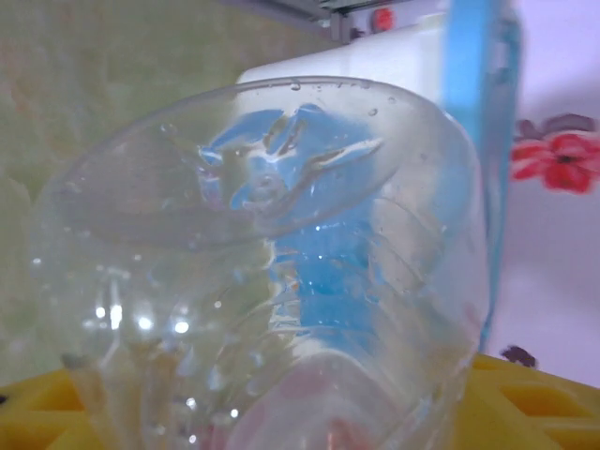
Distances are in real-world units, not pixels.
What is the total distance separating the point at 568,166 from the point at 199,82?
401 mm

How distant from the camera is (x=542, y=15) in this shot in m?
0.383

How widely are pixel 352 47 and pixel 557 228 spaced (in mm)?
360

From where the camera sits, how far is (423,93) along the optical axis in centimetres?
19.2

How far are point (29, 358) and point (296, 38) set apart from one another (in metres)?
0.331

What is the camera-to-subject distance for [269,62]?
1.056 ft

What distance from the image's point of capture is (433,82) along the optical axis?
18.7 centimetres

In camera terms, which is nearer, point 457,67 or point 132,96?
point 457,67

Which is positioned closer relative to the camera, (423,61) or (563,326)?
(423,61)

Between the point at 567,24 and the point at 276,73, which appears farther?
the point at 567,24

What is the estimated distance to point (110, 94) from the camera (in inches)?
8.16

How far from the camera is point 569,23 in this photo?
14.74 inches

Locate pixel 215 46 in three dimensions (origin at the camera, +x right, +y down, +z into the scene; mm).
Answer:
(-62, -131, 268)

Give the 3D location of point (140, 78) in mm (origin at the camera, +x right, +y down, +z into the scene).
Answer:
(-97, -89, 222)

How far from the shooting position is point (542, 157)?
1.368 ft

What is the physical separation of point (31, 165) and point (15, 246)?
0.131 ft

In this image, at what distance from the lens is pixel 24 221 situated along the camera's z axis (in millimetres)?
179
